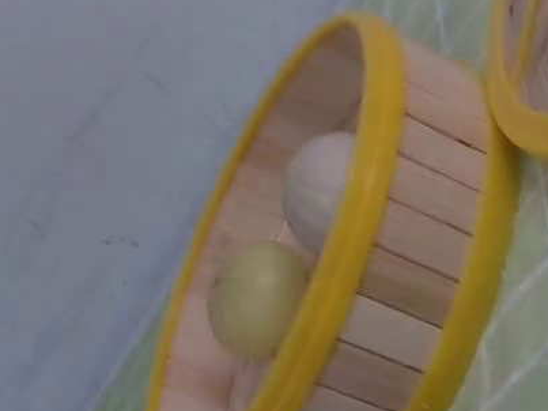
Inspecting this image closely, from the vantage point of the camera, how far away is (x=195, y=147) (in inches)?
31.78

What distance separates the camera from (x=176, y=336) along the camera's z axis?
1.839 ft

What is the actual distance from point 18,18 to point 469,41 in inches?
12.56

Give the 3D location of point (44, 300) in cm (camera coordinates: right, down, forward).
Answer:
(-15.2, 6.4, 85.9)

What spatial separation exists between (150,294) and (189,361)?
0.30 metres

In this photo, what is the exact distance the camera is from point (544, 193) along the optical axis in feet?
1.38

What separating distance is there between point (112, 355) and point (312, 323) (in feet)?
1.64

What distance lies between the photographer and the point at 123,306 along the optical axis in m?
0.87

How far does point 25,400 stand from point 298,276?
465 millimetres

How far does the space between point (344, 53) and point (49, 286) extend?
0.40 meters

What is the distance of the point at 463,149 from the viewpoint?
1.425 ft

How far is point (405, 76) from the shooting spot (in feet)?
1.44

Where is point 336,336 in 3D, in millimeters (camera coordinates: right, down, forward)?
(20, 43, 407)

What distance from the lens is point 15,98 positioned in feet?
2.57

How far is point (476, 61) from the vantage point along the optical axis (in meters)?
0.52

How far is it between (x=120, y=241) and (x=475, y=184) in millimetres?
442

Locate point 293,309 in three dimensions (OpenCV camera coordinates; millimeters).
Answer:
(7, 40, 478)

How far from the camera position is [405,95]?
1.418 feet
